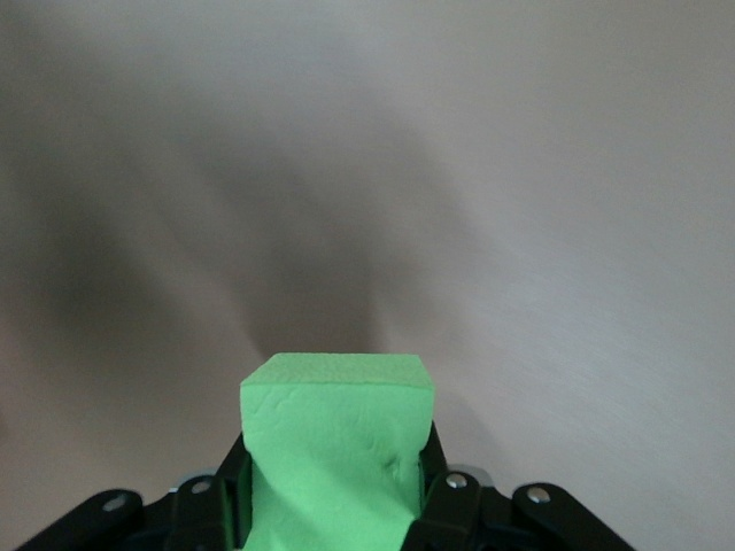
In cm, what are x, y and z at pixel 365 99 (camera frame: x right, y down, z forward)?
(-0.2, -9.8, 24.4)

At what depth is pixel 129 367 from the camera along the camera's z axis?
282 mm

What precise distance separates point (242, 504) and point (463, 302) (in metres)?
0.16

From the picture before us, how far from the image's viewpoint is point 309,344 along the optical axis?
0.863ft

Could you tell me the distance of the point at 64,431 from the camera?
294 millimetres

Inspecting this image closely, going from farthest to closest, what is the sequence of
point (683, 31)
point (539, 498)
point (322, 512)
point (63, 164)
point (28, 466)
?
point (28, 466) > point (63, 164) > point (683, 31) > point (322, 512) > point (539, 498)

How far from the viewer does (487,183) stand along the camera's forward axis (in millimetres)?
239

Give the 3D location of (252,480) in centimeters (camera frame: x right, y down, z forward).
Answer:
(-3.6, 6.1, 13.3)

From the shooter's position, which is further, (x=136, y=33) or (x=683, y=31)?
(x=136, y=33)

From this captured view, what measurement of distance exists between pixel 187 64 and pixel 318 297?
0.16 meters

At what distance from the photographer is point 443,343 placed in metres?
0.25

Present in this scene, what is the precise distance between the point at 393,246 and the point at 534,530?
171 mm

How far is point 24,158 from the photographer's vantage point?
0.28m

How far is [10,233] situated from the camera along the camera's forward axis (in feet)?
0.94

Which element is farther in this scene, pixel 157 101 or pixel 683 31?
pixel 157 101

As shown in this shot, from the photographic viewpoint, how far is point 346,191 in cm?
25.1

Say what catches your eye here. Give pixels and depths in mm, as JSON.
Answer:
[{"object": "green cube", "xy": [335, 454], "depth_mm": 131}]

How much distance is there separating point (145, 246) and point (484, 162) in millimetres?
207
